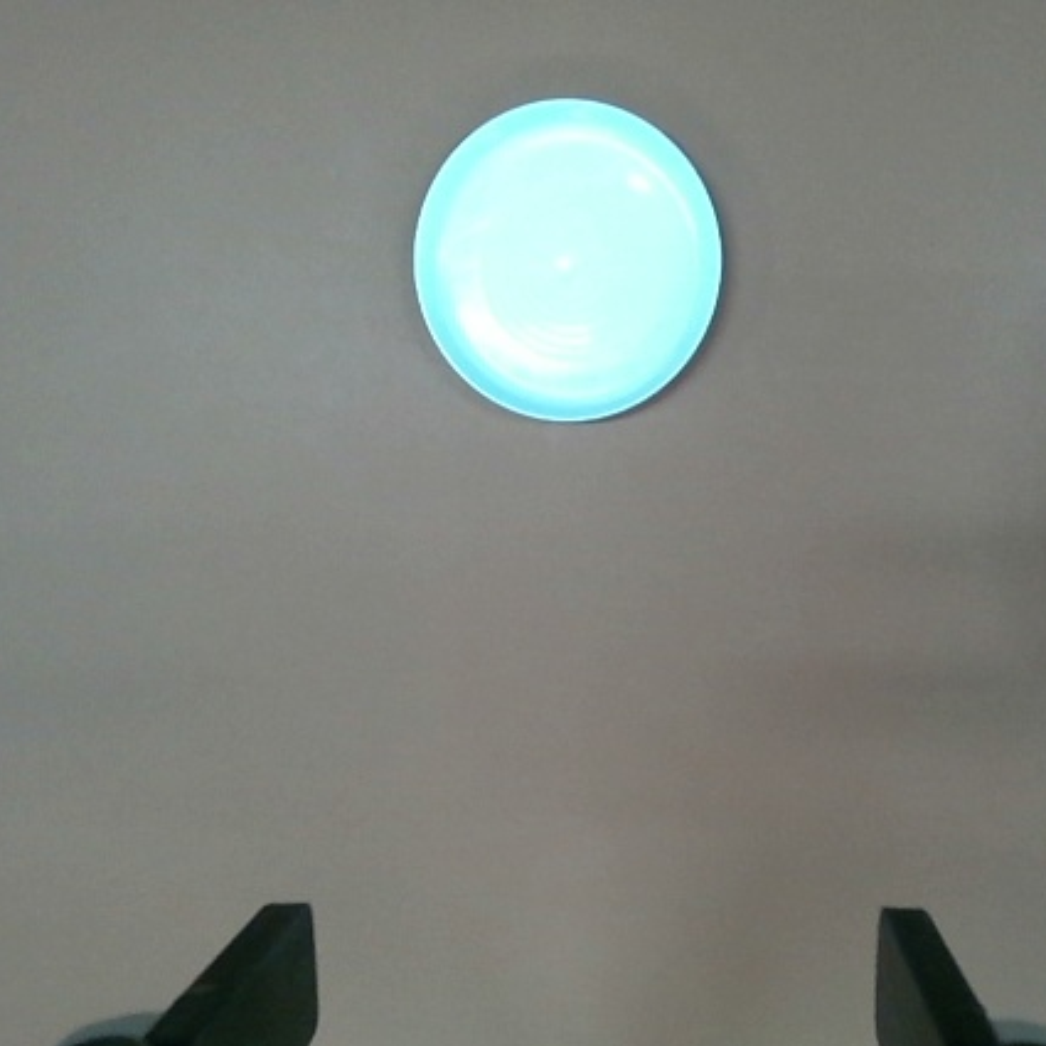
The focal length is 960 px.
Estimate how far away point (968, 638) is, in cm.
61.7
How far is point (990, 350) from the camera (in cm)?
58.3
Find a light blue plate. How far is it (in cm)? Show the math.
Location: (567, 252)
Edge pixels: (567, 99), (567, 419)
Size in pixels = 419 - 99 = 320 px
True size: about 18.5 cm
Distance from the camera = focal length * true size / size in pixels = 960 * 18.5 / 320 = 55.5 cm
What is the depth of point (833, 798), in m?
0.641
